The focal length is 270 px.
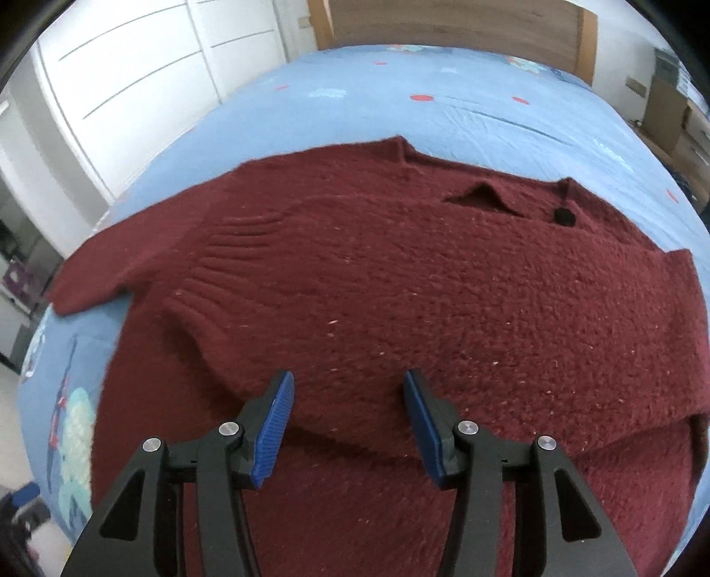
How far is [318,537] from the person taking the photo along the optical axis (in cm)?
9.6

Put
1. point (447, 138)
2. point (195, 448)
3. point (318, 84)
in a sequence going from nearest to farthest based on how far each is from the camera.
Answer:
1. point (195, 448)
2. point (447, 138)
3. point (318, 84)

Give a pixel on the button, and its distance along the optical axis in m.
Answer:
[565, 216], 0.156 m

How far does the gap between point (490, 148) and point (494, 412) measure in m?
0.29

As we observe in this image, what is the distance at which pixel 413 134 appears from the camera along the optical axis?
0.28 metres

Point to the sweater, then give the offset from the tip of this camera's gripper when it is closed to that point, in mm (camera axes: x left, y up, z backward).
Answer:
[399, 275], offset (-24, 51, -17)

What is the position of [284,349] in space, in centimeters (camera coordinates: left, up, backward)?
(3.4, -2.3, -13.6)

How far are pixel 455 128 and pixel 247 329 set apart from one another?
1.129ft

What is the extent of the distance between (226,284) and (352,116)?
32.6cm

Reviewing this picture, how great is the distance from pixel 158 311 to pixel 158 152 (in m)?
0.98

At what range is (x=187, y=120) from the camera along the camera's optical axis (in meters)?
0.79

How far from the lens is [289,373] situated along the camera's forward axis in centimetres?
11.2

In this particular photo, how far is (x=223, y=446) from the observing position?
0.07 meters

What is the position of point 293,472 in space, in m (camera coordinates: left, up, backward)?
(0.029, -0.081, -0.115)

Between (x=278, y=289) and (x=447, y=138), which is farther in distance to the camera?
(x=447, y=138)

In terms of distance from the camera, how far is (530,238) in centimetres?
14.4

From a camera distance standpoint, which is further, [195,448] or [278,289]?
[278,289]

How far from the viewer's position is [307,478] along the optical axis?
0.367ft

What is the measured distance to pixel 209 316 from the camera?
154mm
